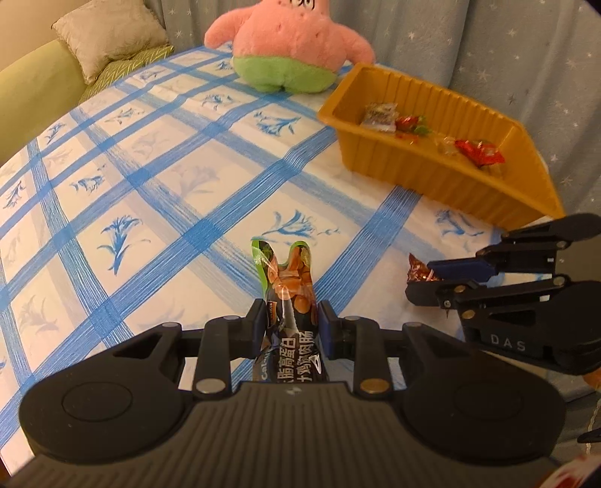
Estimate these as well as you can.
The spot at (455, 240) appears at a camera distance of 0.24 m.
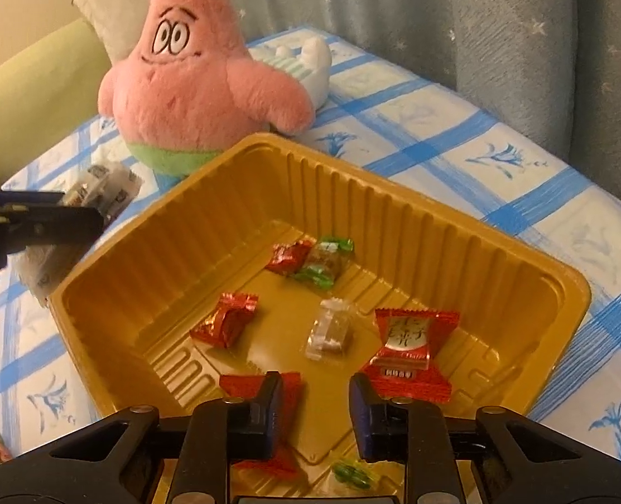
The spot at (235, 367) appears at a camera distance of 0.26 m.
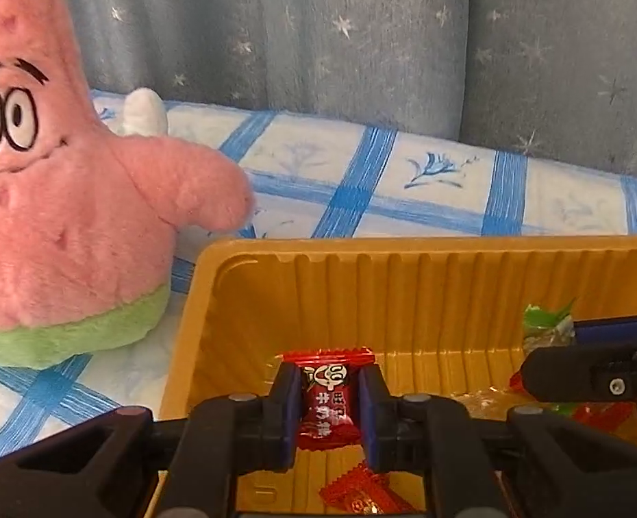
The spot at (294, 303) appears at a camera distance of 0.27 m.
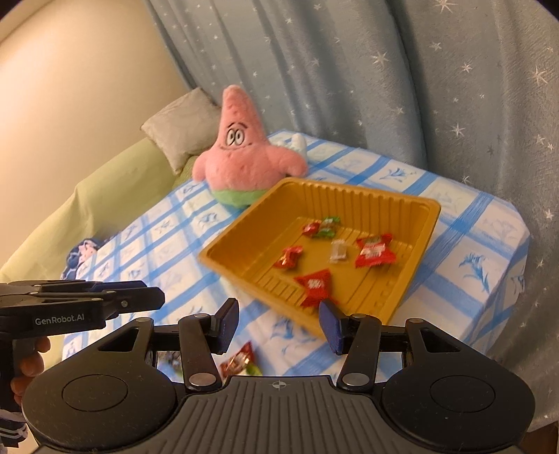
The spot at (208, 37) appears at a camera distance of 0.84 m.
